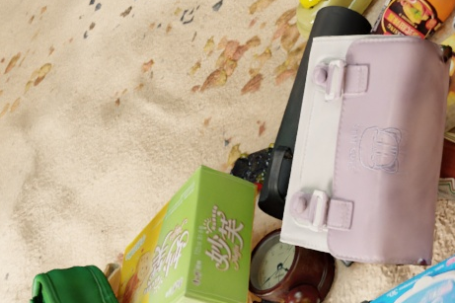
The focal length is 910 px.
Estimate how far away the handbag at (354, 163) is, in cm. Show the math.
Edges: (378, 35), (354, 262)
Physical size across the view ≈ 20.5 cm
Size in pixels = √((378 − 354)² + (262 − 35)²) = 228 px
Distance = focal length × physical size / size in pixels = 910 × 20.5 / 228 = 81.8 cm
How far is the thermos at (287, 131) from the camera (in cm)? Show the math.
Edges: (352, 10), (259, 209)
Physical size across the view ≈ 24.0 cm
Size in pixels = √((352 − 259)² + (209 − 10)²) = 220 px
Distance = focal length × physical size / size in pixels = 910 × 24.0 / 220 = 99.3 cm
